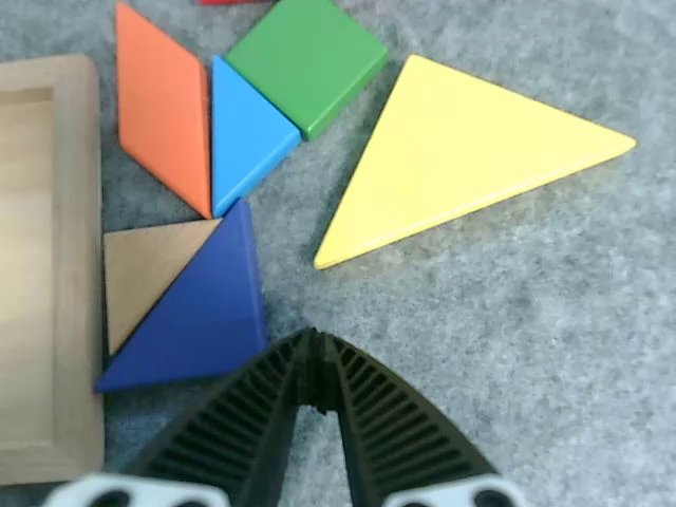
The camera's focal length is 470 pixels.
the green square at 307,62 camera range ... 5.5 inches
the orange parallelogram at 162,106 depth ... 5.4 inches
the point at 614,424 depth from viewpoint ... 5.0 inches
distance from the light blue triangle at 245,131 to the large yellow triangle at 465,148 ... 2.4 inches
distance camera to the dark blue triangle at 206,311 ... 5.0 inches
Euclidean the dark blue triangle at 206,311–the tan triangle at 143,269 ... 0.8 inches
